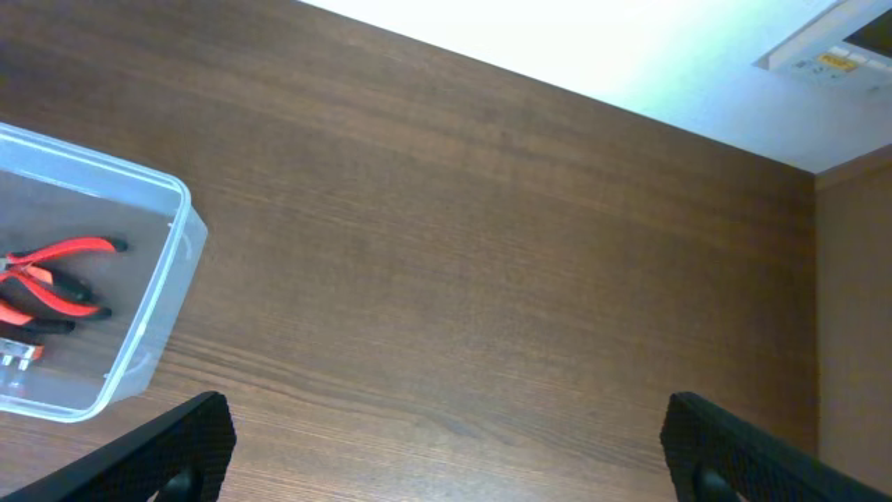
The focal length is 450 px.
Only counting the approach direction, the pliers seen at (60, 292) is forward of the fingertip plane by 10 in.
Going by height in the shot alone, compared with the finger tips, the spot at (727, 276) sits higher.
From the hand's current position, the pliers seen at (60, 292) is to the left.
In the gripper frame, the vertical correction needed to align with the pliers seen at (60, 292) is 5 in down.
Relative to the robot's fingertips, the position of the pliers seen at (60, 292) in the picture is higher.
